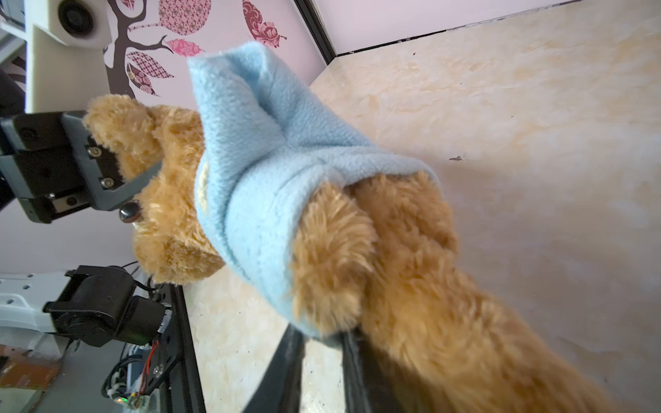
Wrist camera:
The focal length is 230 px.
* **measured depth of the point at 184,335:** 374mm
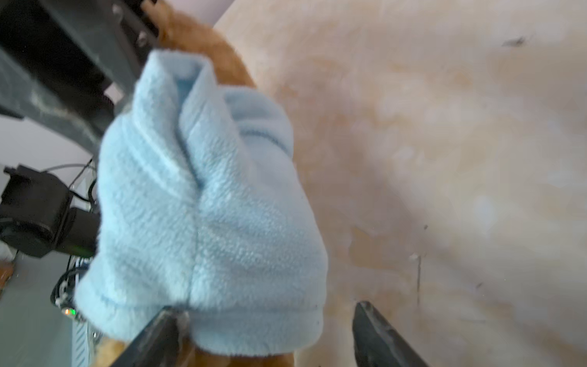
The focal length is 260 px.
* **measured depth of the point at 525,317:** 159mm
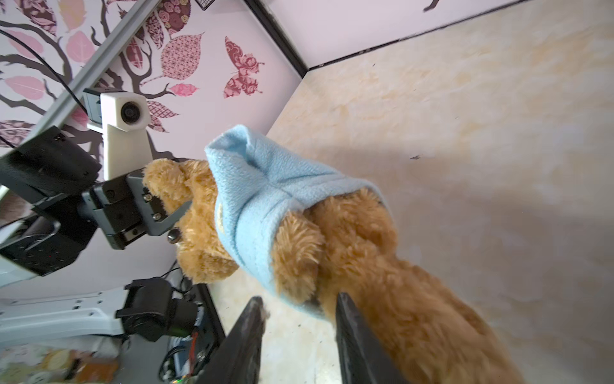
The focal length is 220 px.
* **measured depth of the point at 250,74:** 759mm
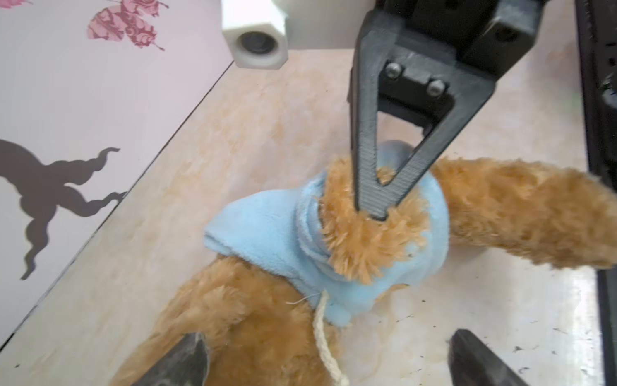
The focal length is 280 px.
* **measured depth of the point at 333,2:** 140mm
